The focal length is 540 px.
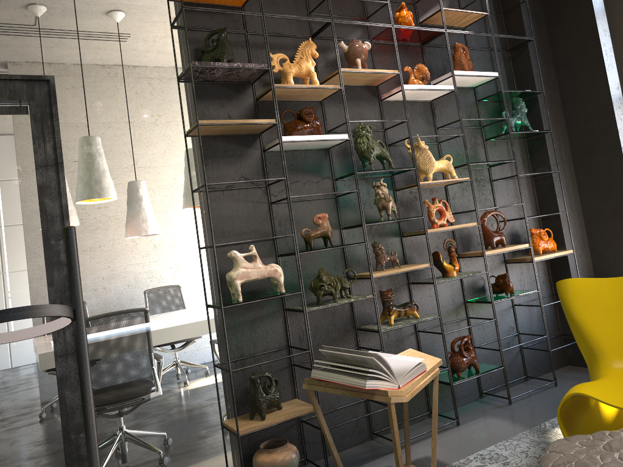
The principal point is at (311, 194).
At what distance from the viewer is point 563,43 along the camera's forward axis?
4623 mm

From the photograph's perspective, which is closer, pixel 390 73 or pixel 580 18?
pixel 390 73

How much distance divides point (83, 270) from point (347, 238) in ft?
5.42

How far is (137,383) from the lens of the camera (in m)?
2.94

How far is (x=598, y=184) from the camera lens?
4.46 meters

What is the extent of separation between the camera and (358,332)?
3565 millimetres

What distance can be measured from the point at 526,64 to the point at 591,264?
1785 millimetres

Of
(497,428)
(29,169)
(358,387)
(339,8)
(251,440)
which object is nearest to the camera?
(358,387)

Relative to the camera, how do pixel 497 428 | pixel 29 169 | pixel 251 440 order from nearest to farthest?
pixel 29 169 < pixel 251 440 < pixel 497 428

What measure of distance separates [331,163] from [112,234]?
1476 millimetres

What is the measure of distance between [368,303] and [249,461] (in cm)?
122

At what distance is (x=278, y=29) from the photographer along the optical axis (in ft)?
11.9

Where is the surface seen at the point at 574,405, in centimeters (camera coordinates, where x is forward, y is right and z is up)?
(281, 137, -110)

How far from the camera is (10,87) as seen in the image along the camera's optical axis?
285 cm

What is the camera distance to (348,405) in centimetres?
345

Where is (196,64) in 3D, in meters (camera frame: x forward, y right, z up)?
(3.03, -0.65, 0.73)

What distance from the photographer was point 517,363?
4.23 metres

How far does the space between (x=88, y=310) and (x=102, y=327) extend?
0.12 metres

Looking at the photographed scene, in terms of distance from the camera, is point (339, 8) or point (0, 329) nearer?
point (0, 329)

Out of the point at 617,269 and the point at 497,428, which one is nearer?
the point at 497,428

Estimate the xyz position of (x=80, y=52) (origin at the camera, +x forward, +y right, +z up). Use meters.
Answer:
(3.05, -1.31, 0.81)

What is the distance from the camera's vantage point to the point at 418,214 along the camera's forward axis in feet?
13.0

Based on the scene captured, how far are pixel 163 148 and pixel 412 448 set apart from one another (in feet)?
7.75
